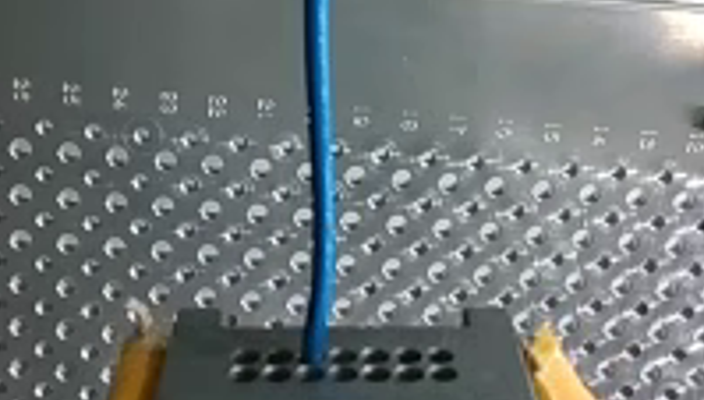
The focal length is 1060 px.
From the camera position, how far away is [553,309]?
1.536 ft

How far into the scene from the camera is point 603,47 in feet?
1.430

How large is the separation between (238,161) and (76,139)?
68 millimetres

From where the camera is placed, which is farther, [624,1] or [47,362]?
[47,362]

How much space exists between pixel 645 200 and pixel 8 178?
10.57 inches

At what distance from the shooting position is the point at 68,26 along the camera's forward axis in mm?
426

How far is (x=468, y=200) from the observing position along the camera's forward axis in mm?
452

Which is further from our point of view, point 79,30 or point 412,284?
point 412,284

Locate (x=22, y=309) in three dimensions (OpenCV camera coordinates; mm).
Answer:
(-143, 48, 459)

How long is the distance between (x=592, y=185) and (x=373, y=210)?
0.093m

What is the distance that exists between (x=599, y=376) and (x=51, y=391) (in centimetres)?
24.5

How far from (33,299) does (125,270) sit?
42 millimetres

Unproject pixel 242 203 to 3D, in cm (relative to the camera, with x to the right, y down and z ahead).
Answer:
(-4.6, 0.2, 44.9)

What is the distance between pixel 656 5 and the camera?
434 millimetres

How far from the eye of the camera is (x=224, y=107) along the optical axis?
1.435ft

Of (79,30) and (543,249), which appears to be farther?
(543,249)

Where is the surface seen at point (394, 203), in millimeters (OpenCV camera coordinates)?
(18, 2, 451)

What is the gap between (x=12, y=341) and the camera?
46.3 centimetres

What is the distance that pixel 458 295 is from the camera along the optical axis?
467 mm

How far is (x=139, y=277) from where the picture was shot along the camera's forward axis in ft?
1.502

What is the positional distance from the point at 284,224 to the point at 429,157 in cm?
6.8
